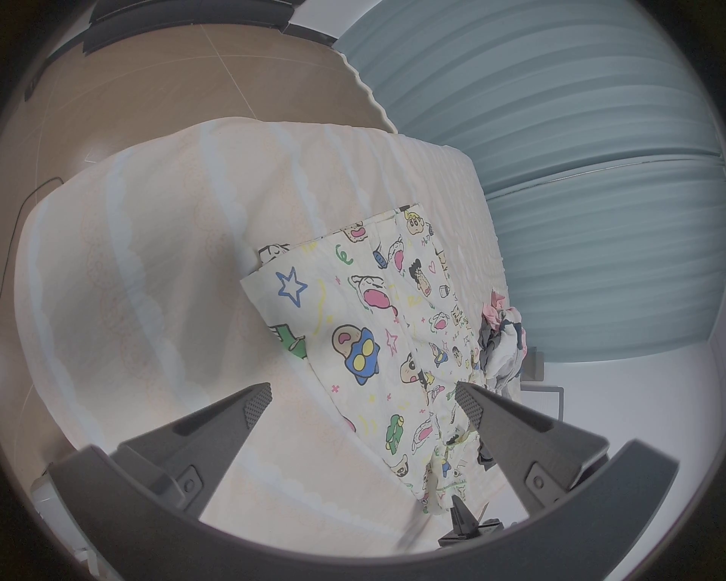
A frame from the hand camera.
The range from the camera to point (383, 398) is 18.7 cm.
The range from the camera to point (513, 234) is 111.4 cm.
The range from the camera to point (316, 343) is 14.8 cm.
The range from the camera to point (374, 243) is 20.0 cm.
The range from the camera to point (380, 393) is 18.1 cm.
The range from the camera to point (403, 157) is 32.7 cm.
